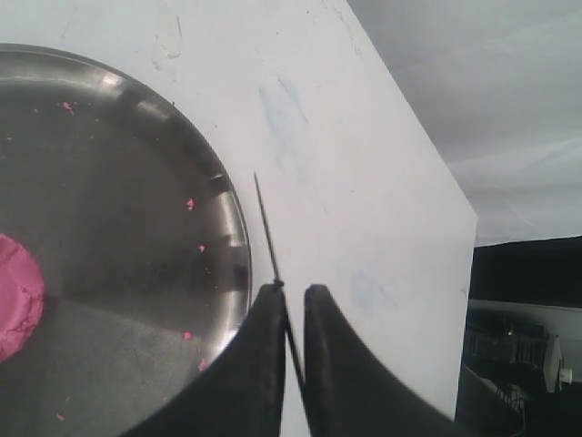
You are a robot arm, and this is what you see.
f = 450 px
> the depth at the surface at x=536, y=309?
around 207.9 cm
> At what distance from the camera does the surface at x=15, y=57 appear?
around 22.8 cm
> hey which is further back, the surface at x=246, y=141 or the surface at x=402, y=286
the surface at x=402, y=286
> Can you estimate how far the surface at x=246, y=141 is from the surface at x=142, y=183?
around 11.2 cm
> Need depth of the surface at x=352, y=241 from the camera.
around 48.5 cm
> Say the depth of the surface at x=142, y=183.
around 29.0 cm
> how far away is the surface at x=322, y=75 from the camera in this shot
around 48.9 cm
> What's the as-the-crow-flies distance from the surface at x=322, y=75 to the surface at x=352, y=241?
around 18.4 cm
